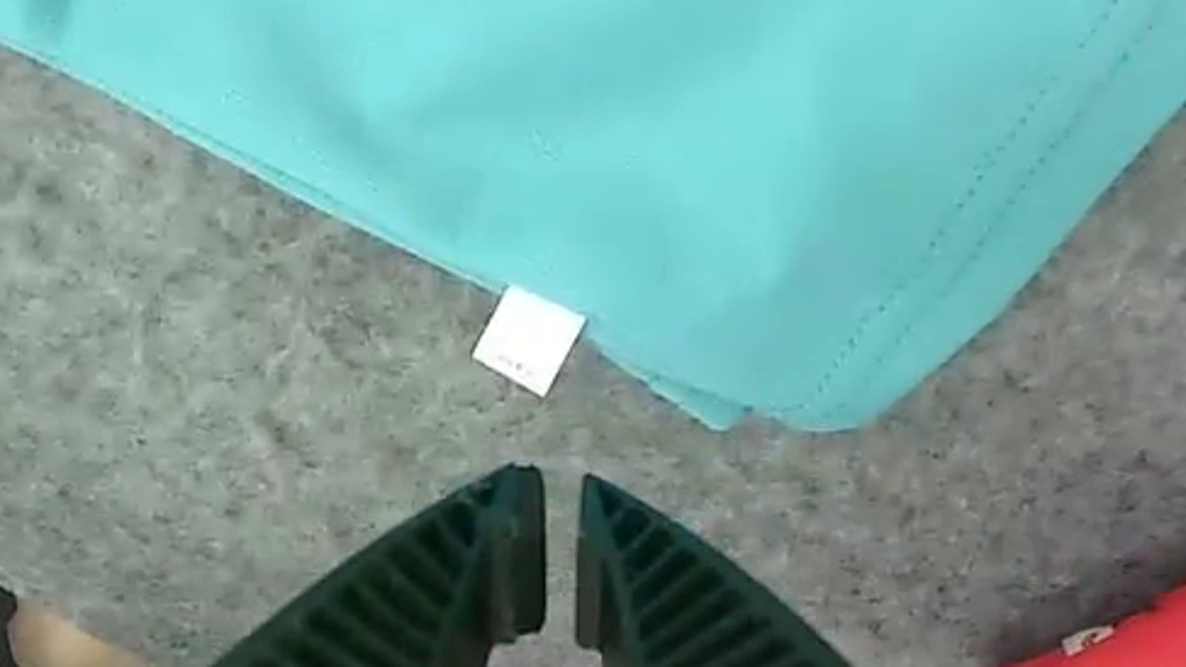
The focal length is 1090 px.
Before I do anything, I need to know how wide the small white tag is. I need it in centimeters.
1.6
